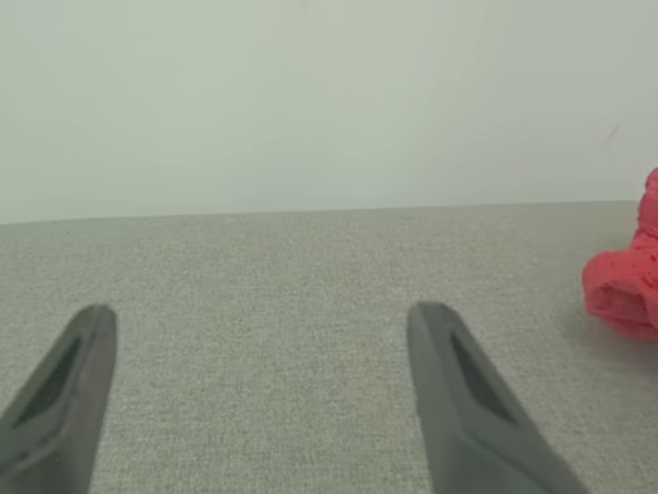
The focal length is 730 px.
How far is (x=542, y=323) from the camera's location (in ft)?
1.160

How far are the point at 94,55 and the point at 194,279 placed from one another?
1.015 feet

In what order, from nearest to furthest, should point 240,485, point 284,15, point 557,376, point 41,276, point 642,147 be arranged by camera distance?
point 240,485 → point 557,376 → point 41,276 → point 284,15 → point 642,147

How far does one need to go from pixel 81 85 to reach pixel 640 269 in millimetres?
491

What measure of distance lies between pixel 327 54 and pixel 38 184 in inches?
11.31

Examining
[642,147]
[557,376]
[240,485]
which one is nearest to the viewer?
[240,485]

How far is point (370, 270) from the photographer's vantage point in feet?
1.328

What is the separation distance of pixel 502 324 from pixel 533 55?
14.33 inches

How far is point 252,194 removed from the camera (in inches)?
26.58

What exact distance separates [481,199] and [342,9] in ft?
0.696

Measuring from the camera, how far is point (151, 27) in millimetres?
613

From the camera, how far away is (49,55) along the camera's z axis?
61.5 centimetres

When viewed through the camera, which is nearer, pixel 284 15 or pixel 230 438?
pixel 230 438

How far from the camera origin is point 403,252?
42.7 cm

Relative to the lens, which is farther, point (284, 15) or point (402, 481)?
point (284, 15)

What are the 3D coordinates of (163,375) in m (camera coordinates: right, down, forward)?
(-0.075, 0.058, 0.321)

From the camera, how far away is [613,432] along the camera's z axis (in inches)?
11.32

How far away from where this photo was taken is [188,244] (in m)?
0.450

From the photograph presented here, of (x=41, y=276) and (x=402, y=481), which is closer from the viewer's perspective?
(x=402, y=481)

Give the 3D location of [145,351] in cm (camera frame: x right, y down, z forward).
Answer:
(-8.7, 5.0, 33.7)

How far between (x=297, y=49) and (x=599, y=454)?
44.7cm

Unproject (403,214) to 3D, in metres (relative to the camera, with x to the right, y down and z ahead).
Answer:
(0.048, -0.021, 0.489)

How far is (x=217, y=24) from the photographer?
61.6 centimetres
